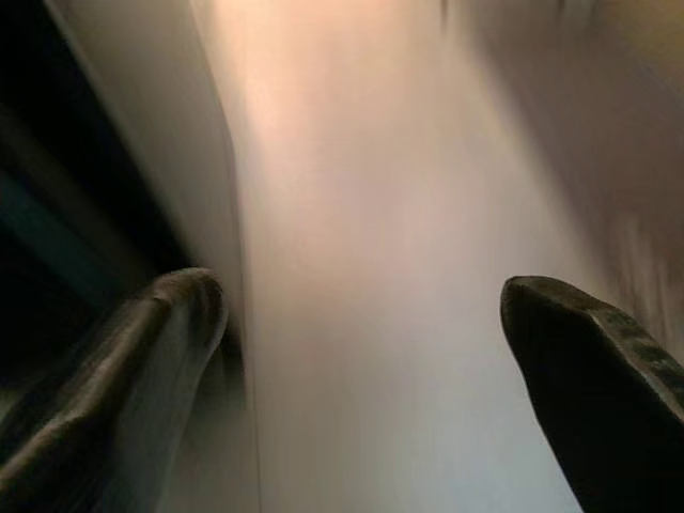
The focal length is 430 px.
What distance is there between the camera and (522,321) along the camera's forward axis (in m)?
0.10

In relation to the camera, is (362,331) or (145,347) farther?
(362,331)

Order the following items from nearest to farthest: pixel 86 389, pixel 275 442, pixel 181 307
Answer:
pixel 86 389, pixel 181 307, pixel 275 442

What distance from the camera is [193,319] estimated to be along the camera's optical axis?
9.0 cm

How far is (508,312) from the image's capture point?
10.2cm

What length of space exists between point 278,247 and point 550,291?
32.44 inches

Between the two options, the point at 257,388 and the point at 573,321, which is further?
the point at 257,388

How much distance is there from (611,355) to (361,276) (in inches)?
30.96

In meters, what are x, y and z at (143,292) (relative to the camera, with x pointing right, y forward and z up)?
(-0.037, 0.083, -0.008)

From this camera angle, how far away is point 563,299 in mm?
81

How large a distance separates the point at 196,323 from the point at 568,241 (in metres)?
0.91

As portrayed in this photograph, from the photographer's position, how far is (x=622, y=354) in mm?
67

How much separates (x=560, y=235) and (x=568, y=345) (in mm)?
885

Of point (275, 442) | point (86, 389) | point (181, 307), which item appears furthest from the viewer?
point (275, 442)

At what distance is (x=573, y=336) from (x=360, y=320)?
74.7cm

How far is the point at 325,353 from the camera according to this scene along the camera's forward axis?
795 mm

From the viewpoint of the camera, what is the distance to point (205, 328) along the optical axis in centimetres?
9.8

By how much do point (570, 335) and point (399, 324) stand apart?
0.74m

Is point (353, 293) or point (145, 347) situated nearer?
point (145, 347)

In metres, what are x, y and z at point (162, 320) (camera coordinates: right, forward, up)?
(-0.030, 0.075, -0.012)

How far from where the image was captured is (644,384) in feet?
0.21

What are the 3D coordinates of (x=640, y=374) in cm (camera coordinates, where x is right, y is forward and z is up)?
(4.4, 6.4, -1.8)

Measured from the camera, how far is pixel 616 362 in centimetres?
6.8
